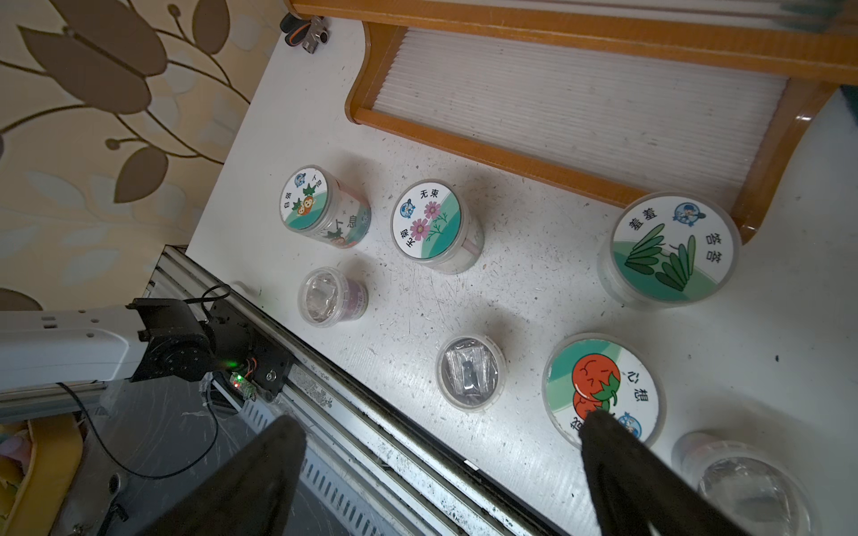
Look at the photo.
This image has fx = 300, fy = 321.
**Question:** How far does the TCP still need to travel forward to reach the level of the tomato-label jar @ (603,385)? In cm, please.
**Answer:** Around 10 cm forward.

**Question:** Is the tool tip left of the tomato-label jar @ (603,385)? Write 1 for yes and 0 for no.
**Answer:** 1

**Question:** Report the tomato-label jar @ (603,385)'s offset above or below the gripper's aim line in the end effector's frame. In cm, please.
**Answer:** Move 9 cm down.

